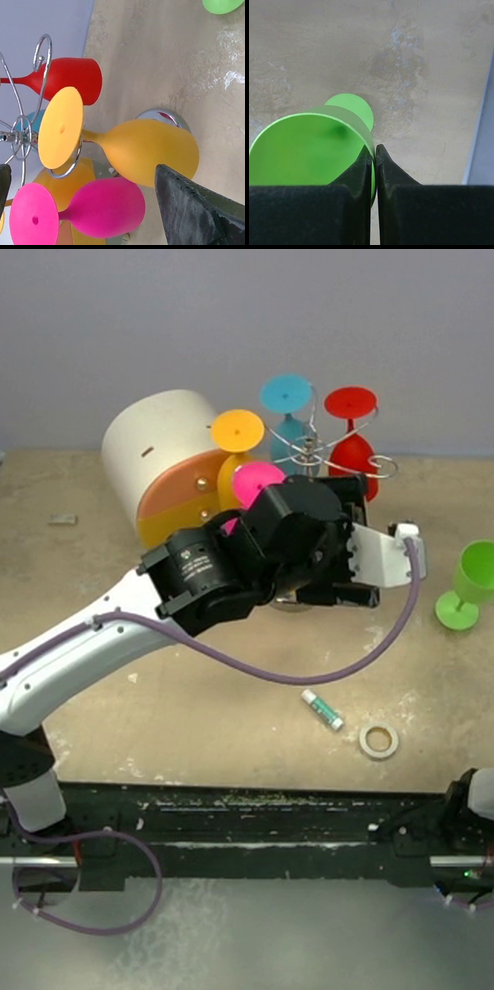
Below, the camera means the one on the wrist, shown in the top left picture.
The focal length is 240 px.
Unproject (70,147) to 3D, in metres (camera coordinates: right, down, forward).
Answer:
(-0.043, 0.021, 0.196)

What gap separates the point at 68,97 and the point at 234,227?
0.570 feet

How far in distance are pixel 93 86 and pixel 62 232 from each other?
0.860 feet

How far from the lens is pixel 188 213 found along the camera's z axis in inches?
3.93

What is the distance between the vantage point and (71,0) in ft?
2.250

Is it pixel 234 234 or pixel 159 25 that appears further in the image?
pixel 159 25

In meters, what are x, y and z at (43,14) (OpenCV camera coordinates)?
(-0.209, -0.289, 0.631)

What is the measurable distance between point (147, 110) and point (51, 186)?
0.288 meters

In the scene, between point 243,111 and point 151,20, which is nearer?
point 243,111

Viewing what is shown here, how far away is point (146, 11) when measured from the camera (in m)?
0.584

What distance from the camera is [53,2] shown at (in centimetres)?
64.5

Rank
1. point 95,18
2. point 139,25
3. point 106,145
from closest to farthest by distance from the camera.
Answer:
point 106,145 → point 139,25 → point 95,18

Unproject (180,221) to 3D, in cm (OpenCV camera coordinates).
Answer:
(2.5, 4.3, 10.8)

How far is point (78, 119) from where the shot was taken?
200mm

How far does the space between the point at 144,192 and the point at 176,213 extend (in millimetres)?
452

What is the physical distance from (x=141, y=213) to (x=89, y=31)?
55.1cm

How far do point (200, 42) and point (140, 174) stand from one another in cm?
34.5

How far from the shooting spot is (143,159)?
9.89 inches

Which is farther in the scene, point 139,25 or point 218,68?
point 139,25

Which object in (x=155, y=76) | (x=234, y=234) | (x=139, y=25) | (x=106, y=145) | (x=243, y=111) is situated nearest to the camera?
(x=234, y=234)

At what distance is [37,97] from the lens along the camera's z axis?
662 millimetres

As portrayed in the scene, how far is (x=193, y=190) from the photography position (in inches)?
4.08

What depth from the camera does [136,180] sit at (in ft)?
0.868
